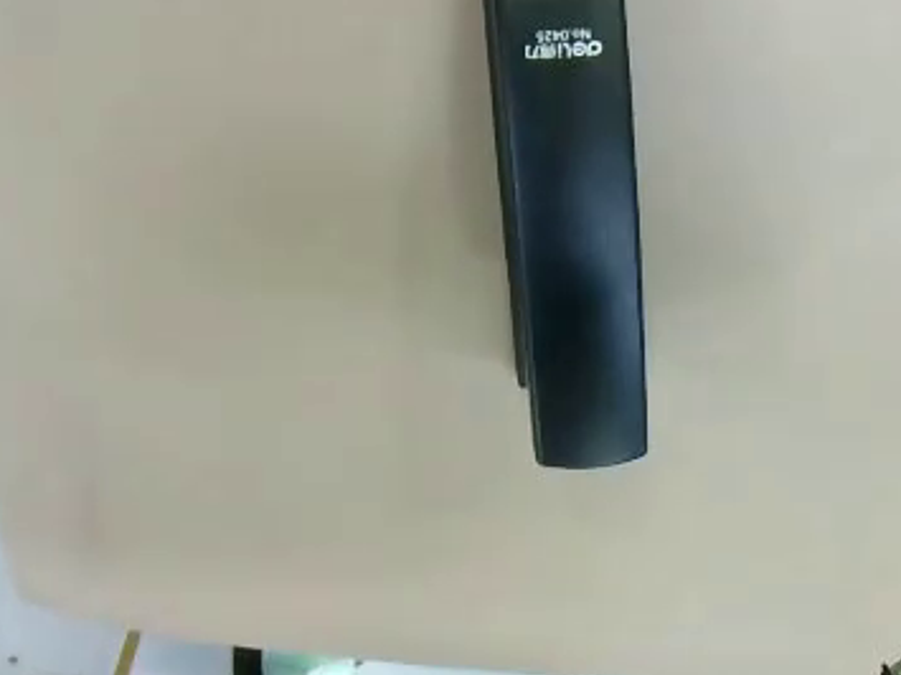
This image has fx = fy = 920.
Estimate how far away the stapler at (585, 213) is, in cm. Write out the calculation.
Real size ≈ 3.0 cm
Edges: (503, 220), (637, 209)
Size in the image = √((637 - 503)² + (220 - 209)²) = 134 px
Distance from the camera = focal length · real size / size in the image = 920 · 3.0 / 134 = 20.6 cm
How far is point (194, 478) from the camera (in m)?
0.292
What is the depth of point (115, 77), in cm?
21.4
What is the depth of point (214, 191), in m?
0.236
